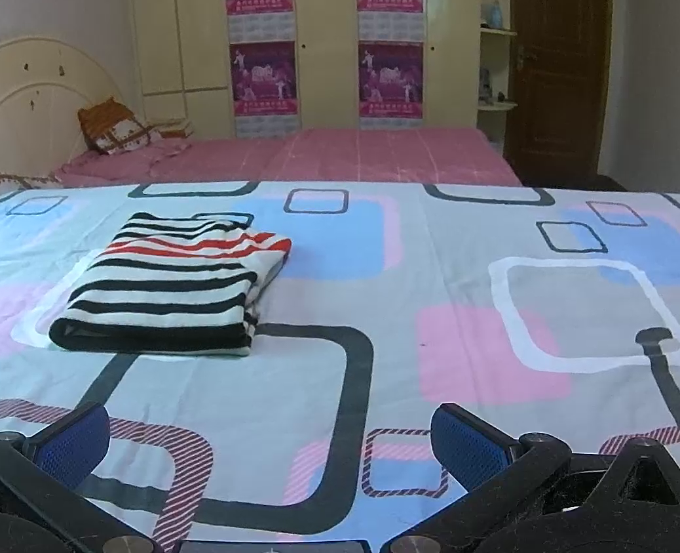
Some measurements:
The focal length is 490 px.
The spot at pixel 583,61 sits 3.0 m from the camera.
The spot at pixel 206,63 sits 2.6 m from the camera.
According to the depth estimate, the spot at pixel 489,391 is 0.4 m from the camera.
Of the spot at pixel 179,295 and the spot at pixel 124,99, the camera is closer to the spot at pixel 179,295.
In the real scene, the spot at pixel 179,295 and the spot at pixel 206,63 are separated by 2.6 m, point to point.
